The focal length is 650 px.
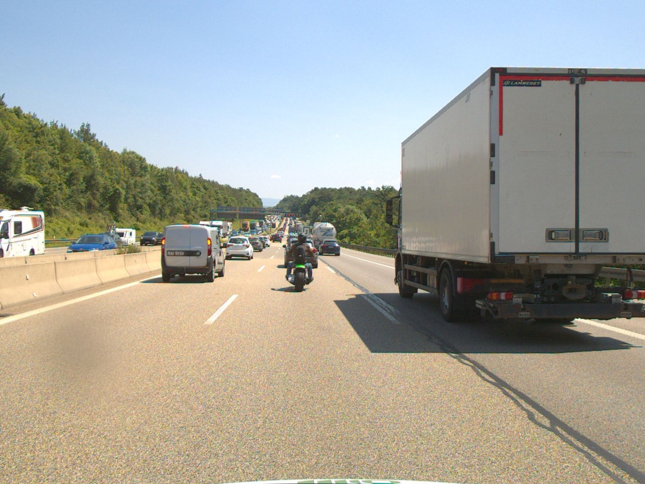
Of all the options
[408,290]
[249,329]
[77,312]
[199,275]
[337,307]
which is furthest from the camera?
[199,275]

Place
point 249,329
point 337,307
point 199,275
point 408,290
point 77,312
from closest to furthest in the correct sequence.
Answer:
point 249,329 < point 77,312 < point 337,307 < point 408,290 < point 199,275

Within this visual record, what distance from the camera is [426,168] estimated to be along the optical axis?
14179 mm

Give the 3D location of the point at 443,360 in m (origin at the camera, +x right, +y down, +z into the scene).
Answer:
(1.55, 1.45, 8.34)

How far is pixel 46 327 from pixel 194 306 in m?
4.00

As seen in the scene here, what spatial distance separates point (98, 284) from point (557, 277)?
547 inches

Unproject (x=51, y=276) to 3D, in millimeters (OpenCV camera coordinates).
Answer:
(-6789, 833, 16224)

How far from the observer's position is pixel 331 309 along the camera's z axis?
14.4 meters

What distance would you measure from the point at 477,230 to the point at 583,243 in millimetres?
1696

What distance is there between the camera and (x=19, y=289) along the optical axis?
14251mm

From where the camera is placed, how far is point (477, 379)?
287 inches

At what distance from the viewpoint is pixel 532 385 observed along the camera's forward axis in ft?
23.5

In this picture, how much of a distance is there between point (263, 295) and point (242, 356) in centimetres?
902

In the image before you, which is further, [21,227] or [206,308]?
[21,227]

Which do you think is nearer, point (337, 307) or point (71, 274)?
point (337, 307)

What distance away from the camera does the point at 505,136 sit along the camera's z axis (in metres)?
9.02

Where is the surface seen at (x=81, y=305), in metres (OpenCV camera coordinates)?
(-5.46, 1.36, 14.65)

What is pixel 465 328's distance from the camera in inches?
456

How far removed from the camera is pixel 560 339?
10303 millimetres

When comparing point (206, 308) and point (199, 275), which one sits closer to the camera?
point (206, 308)

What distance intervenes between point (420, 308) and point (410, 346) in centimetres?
535

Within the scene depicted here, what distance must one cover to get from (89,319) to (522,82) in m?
8.58

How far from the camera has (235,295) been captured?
17.5 metres
